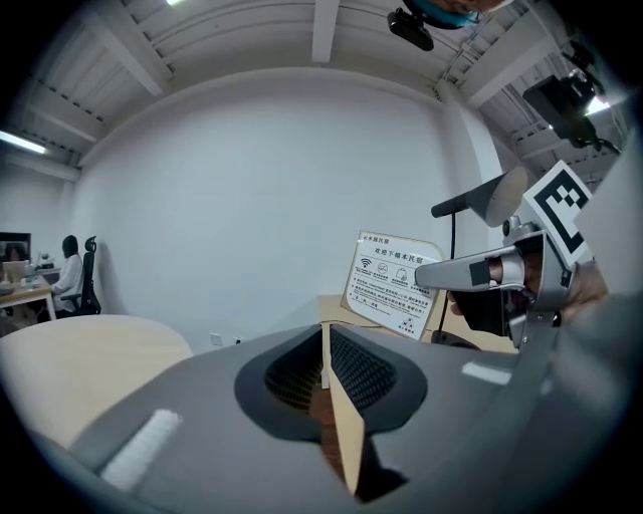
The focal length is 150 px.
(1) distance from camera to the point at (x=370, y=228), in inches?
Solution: Approx. 38.7 inches.
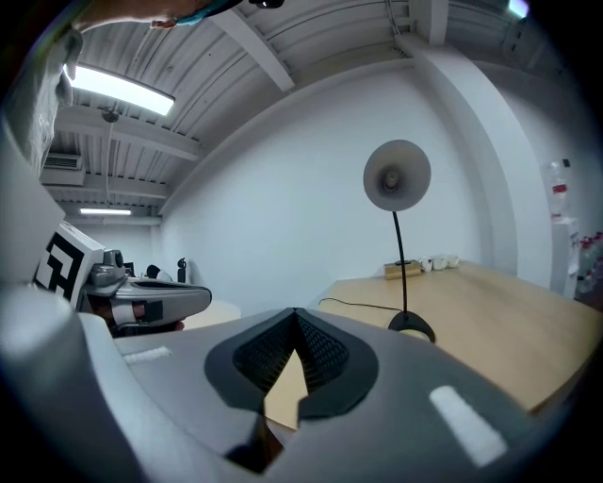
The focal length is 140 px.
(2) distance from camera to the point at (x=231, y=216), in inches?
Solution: Approx. 62.2 inches.
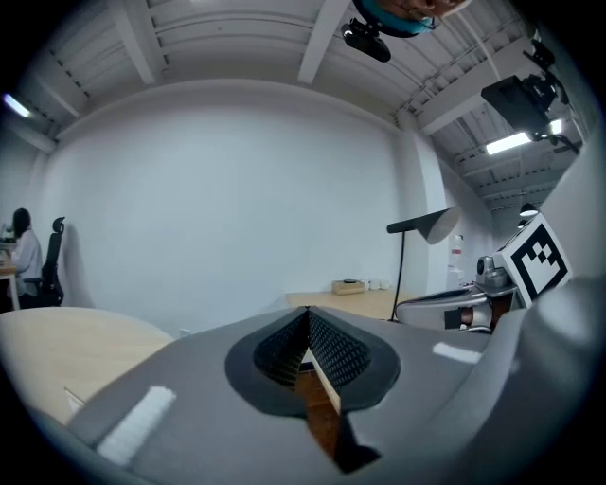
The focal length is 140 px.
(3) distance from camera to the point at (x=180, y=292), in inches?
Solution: Approx. 31.1 inches.
